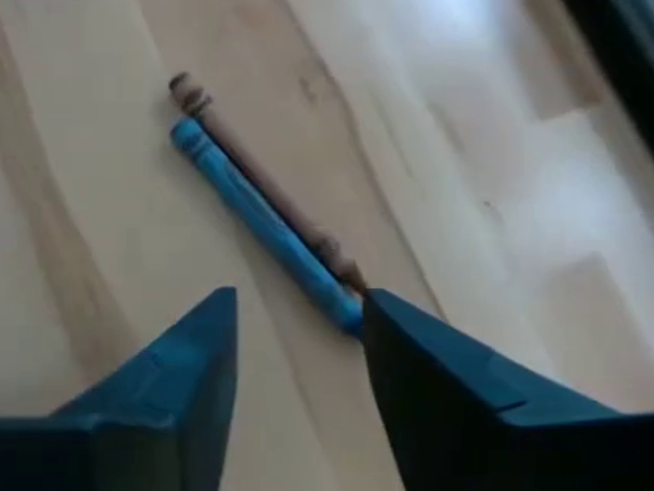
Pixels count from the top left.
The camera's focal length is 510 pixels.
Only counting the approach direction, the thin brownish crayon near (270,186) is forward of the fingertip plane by 5.9 centimeters.
